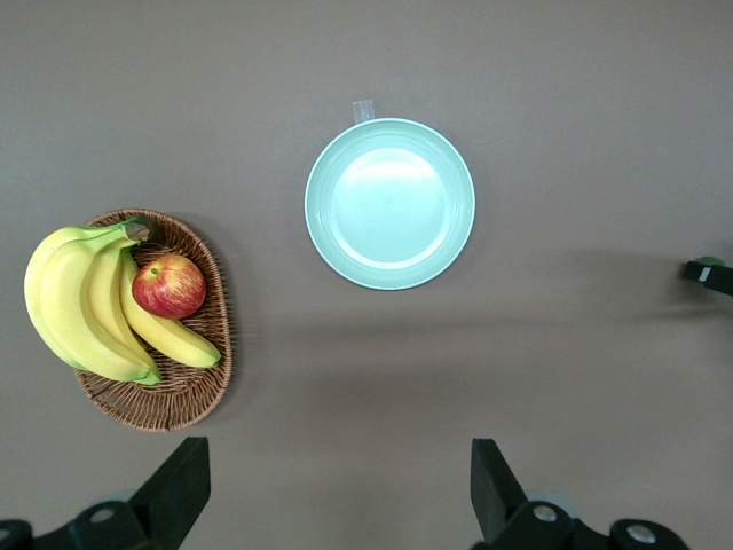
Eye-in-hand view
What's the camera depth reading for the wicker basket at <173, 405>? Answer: 57.3 cm
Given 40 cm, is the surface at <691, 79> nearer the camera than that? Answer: no
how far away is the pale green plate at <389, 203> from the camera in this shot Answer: 53.5 cm
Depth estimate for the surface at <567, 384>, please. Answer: 56.2 cm
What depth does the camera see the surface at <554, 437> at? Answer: 57.2 cm
